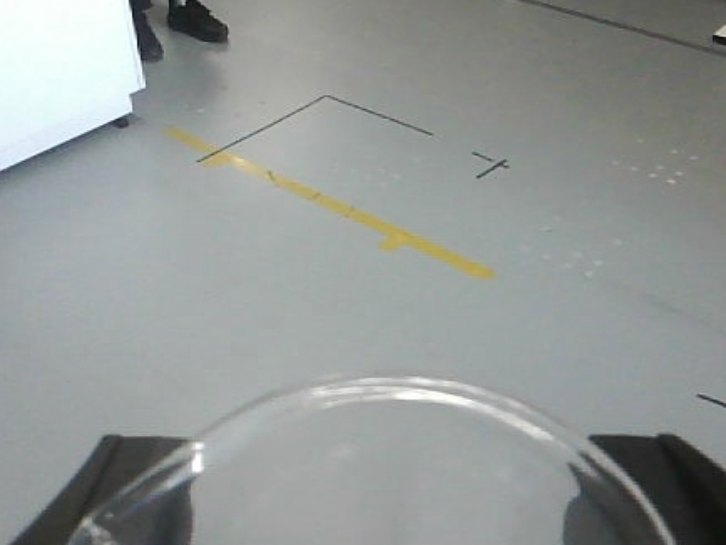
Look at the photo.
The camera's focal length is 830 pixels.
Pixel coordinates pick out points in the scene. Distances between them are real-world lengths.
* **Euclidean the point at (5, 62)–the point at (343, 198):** 0.88 meters.
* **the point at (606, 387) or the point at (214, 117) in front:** The point at (606, 387).
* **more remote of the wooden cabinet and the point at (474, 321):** Not in view.
